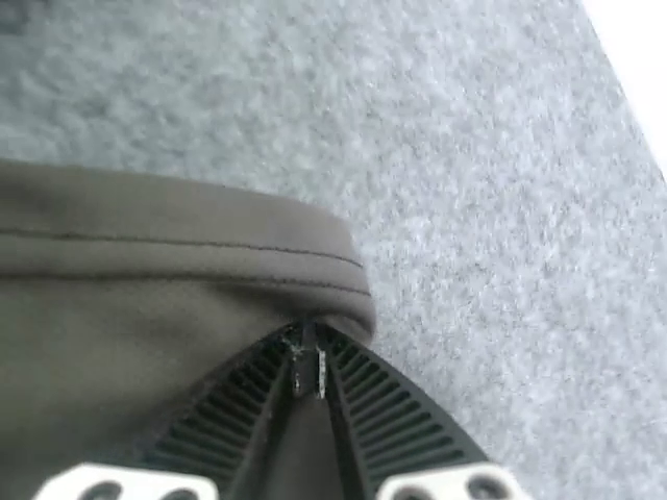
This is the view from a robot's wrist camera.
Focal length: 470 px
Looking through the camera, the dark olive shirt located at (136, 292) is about 11.2 cm away.
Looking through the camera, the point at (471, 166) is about 17.8 cm away.
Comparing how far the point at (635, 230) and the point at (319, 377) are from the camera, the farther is the point at (635, 230).
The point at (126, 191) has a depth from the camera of 11.1 cm.
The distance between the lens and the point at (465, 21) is 19.1 cm.
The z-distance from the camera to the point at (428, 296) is 15.9 cm.
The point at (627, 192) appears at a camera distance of 21.9 cm.
